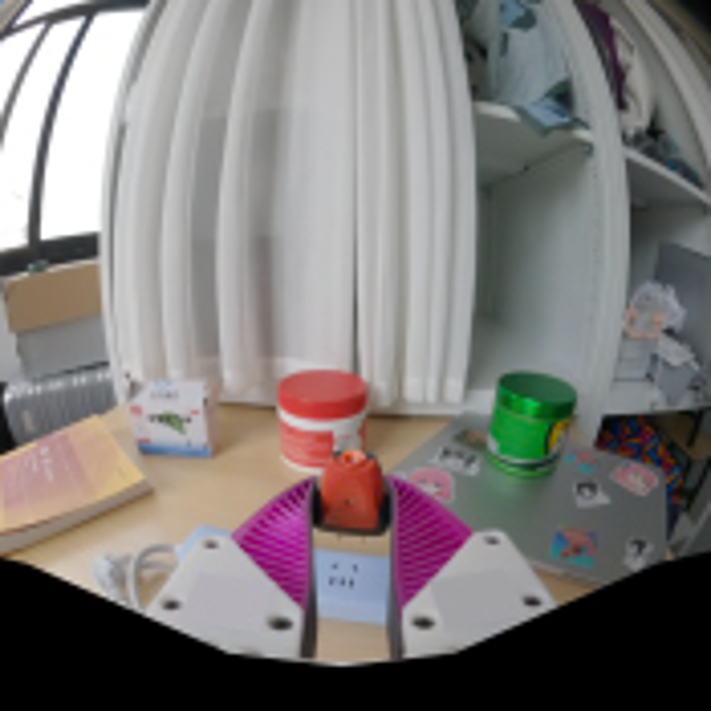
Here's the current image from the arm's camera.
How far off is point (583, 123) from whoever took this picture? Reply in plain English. About 0.370 m from the camera.
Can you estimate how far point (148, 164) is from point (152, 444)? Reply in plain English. They're about 0.348 m apart.
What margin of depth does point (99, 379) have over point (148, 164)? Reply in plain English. 0.292 m.
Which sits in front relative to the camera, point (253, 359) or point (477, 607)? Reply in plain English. Point (477, 607) is nearer the lens.
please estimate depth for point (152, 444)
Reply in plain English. 0.362 m.
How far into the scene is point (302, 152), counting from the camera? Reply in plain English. It's roughly 0.399 m from the lens.
